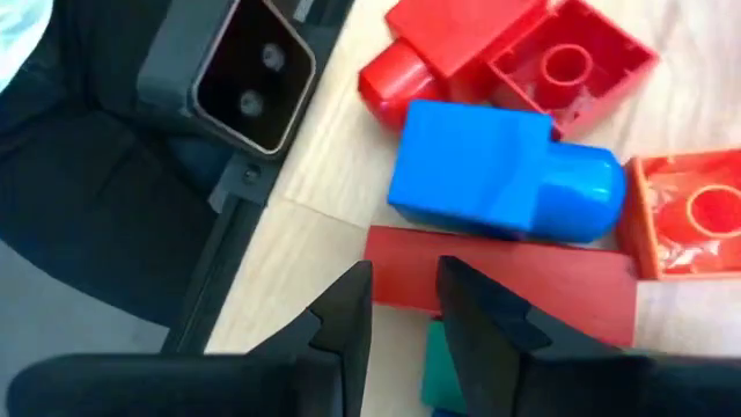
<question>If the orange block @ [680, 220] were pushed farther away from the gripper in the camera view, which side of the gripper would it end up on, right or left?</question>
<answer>Right</answer>
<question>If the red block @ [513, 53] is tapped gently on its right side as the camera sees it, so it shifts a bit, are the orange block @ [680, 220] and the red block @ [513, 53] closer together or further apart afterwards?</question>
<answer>Further apart</answer>
